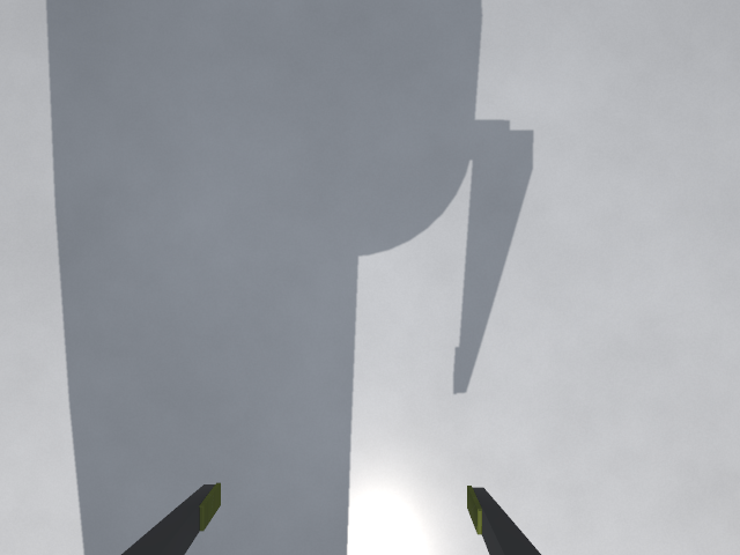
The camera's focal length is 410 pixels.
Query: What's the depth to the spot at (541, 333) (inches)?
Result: about 6.7 inches
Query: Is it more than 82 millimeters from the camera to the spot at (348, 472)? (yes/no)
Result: yes
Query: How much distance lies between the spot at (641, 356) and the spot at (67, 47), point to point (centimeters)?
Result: about 27.0 centimeters
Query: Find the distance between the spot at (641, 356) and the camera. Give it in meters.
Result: about 0.170 meters
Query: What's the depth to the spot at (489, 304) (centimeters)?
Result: about 17.0 centimeters
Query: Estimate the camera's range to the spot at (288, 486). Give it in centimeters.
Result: about 17.3 centimeters
